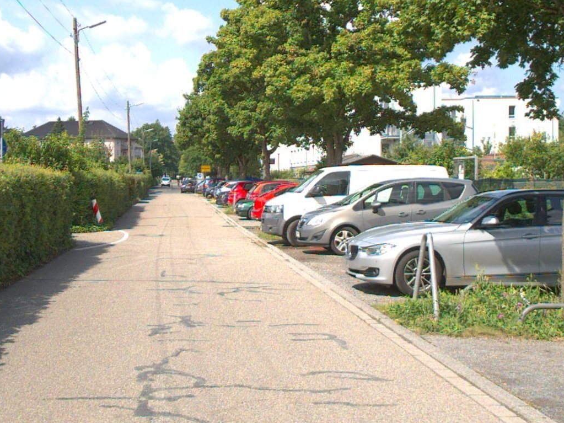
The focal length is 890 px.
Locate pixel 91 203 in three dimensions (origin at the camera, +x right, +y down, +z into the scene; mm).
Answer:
(-6080, -220, 28009)

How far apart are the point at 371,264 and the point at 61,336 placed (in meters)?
5.13

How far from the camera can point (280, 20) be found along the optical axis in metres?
23.2

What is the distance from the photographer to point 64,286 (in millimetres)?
12950

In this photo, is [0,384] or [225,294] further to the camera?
[225,294]

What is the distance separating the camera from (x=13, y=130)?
1029 inches

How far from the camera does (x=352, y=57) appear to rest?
22752 millimetres

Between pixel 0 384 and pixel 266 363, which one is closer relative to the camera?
pixel 0 384

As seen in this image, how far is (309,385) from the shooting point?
6.92 metres

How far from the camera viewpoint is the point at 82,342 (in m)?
8.48

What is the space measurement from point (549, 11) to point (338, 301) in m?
4.55

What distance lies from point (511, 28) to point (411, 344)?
5761 millimetres

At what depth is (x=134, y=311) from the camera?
34.6ft

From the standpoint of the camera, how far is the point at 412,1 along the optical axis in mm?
11026

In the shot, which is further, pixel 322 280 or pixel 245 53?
pixel 245 53

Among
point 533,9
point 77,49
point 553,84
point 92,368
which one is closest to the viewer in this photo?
point 92,368

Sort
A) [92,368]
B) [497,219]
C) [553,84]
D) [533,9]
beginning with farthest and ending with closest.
[497,219]
[553,84]
[533,9]
[92,368]

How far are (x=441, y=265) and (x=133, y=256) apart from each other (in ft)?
26.1

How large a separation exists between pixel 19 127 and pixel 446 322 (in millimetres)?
19562

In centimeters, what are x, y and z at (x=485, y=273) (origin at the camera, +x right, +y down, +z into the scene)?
(279, 80, 1257)

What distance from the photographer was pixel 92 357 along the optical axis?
7744 millimetres

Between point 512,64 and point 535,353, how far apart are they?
20.0ft

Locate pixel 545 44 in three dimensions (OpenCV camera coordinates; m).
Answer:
(3.89, -2.36, 13.52)
